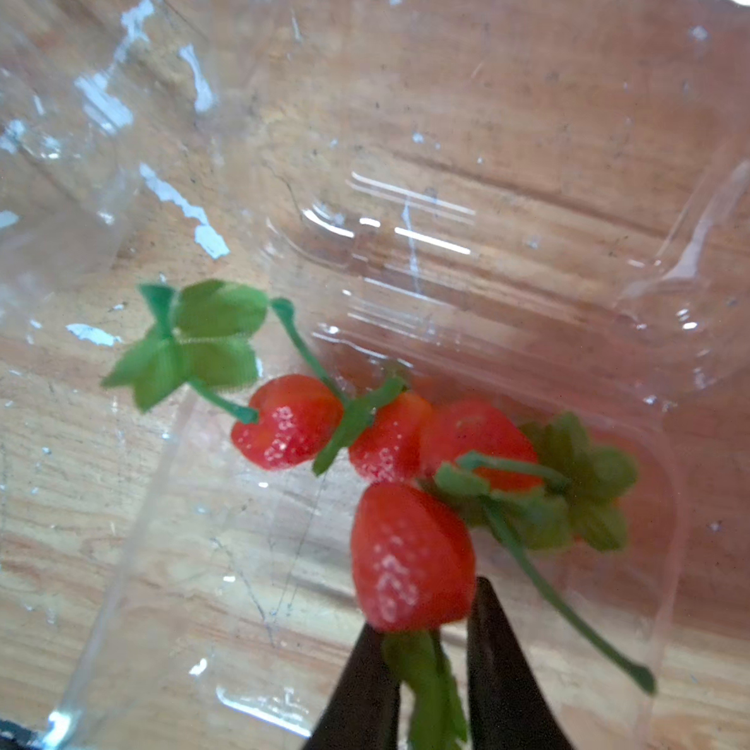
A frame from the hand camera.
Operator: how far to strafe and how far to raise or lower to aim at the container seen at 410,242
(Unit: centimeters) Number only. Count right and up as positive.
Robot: [-0.8, 6.6]
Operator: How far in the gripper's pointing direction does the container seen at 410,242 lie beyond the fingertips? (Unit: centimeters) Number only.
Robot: 4.5
